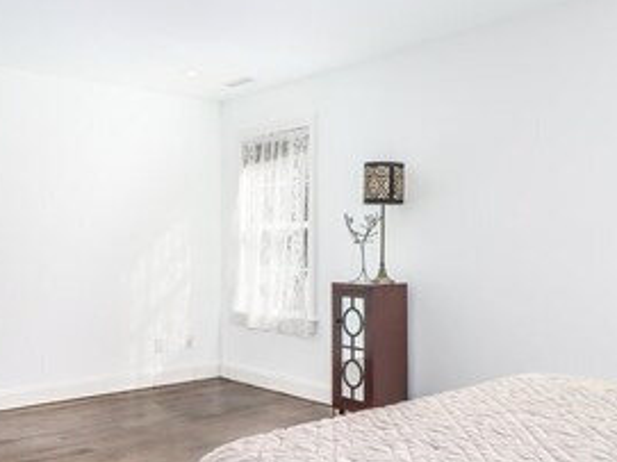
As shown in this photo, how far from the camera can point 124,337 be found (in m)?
5.36

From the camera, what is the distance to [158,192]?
5626 mm

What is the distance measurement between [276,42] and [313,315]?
2.05 m

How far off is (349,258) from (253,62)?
1567mm

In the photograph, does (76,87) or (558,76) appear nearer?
(558,76)

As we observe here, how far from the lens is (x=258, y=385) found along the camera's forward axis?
5.52m

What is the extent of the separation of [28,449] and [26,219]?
1.82m

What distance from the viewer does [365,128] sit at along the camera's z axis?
472 cm

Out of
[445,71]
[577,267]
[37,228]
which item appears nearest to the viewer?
[577,267]

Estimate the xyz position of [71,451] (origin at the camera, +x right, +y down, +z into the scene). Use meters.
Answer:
(-1.36, 1.27, 3.76)

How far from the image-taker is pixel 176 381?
5.65 metres

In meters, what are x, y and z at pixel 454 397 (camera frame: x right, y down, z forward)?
(0.51, 0.58, 2.27)

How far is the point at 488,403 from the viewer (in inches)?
85.8

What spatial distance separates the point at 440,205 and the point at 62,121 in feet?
9.74

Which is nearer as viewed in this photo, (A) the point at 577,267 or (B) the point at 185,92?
(A) the point at 577,267

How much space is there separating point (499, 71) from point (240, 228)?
2714 millimetres

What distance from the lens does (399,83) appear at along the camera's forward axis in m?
4.50

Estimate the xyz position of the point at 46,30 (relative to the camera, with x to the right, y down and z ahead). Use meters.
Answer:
(-1.59, -1.21, 4.01)

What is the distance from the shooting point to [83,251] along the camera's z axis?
5.18 meters

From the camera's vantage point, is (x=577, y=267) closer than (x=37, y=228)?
Yes

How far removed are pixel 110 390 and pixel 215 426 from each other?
142cm

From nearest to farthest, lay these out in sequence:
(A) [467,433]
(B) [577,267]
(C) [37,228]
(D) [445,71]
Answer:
(A) [467,433] → (B) [577,267] → (D) [445,71] → (C) [37,228]

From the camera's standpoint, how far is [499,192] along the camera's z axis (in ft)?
12.8
